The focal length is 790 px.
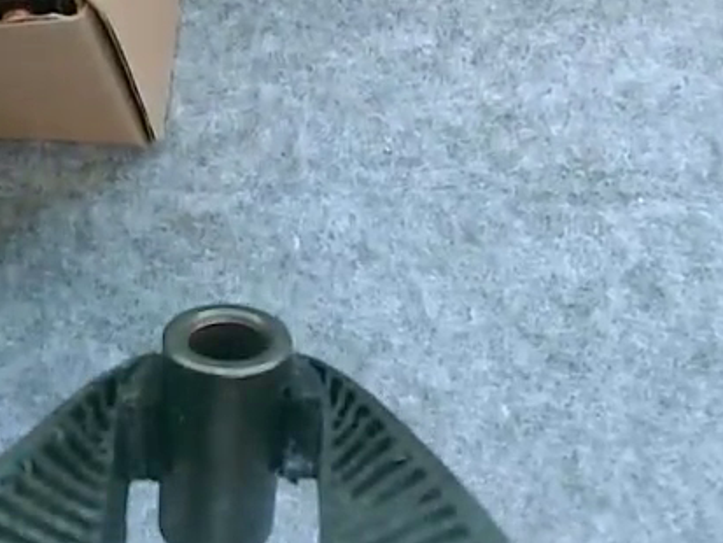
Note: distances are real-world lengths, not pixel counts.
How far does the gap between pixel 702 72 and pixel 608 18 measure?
2.8cm

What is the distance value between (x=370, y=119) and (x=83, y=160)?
0.07 meters

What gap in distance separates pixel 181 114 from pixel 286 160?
0.03 m

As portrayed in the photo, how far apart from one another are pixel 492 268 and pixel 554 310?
0.02m

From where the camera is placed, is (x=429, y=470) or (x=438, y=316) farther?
(x=438, y=316)

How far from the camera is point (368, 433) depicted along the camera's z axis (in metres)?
0.11

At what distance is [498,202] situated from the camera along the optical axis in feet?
0.66

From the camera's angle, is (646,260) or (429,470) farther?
(646,260)

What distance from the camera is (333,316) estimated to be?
19.0 cm

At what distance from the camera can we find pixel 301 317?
18.9cm

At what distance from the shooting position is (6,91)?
16.5 cm

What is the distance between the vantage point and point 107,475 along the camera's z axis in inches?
3.80

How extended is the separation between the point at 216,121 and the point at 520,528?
0.394 feet

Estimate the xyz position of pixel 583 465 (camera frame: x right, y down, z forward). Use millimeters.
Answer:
(49, 43, 185)

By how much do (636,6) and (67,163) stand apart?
0.514 ft

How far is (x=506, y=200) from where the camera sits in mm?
201

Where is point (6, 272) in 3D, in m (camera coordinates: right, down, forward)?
(-0.086, 0.000, 0.188)

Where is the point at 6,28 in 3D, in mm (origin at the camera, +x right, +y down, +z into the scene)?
(-66, -45, 140)

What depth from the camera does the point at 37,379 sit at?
0.597 ft

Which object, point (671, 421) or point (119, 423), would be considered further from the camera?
point (671, 421)

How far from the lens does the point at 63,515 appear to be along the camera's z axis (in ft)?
0.29
